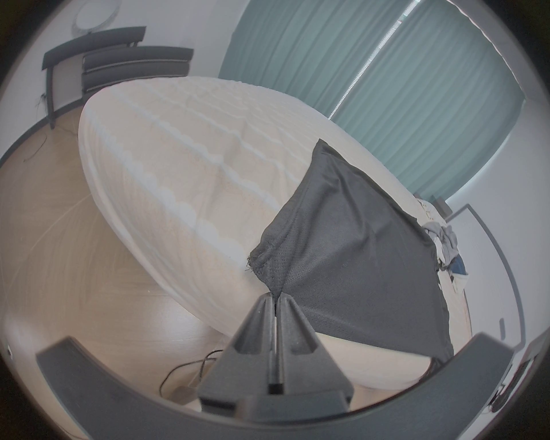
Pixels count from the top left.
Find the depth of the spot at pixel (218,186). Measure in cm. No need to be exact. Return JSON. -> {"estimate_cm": 15}
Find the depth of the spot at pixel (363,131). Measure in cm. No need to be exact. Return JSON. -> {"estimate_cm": 128}
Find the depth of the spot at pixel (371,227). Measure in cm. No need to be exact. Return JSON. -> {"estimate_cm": 23}
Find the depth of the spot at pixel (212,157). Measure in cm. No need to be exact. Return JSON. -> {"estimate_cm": 17}
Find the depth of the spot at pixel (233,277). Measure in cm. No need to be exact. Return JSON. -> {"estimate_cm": 12}
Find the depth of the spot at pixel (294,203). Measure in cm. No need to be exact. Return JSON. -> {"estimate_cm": 17}
